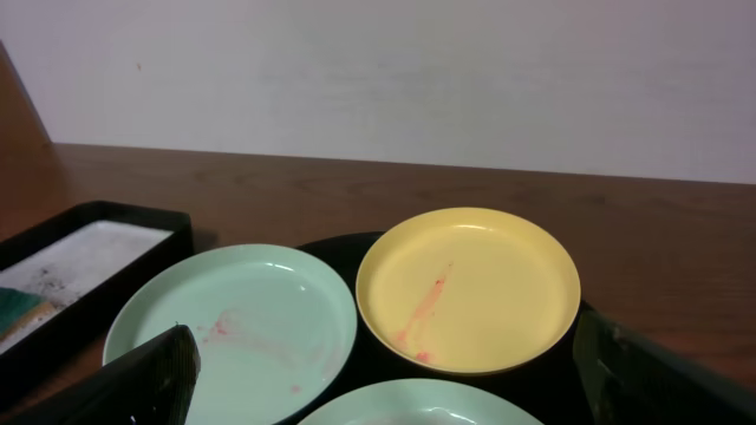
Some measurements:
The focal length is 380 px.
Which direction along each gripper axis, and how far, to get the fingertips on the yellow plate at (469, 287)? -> 0.082 meters right, 0.129 meters down, 0.206 meters forward
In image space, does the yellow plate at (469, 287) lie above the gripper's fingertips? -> yes
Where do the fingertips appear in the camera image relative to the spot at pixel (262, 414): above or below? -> above
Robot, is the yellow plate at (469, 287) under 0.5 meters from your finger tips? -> yes
